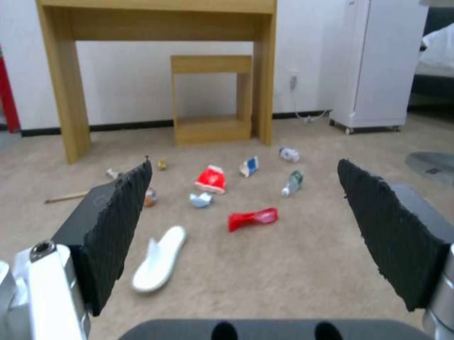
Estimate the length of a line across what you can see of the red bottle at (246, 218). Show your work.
Actual size ≈ 21.1 cm
Endpoints: (228, 223), (277, 212)
Apparent size = √((277 - 228)² + (223 - 212)²) = 50 px
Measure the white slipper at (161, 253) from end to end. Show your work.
Actual size ≈ 23.6 cm
Endpoints: (144, 292), (174, 226)
Apparent size = √((174 - 144)² + (292 - 226)²) = 72 px
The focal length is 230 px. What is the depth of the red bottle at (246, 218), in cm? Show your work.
Depth = focal length · actual size / apparent size = 230 · 21.1 / 50 = 97.1 cm
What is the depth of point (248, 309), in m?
0.621
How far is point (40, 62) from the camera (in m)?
1.734
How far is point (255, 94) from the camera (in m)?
1.821
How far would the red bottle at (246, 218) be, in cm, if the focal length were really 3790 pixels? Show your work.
Depth = focal length · actual size / apparent size = 3790 · 21.1 / 50 = 1599.4 cm
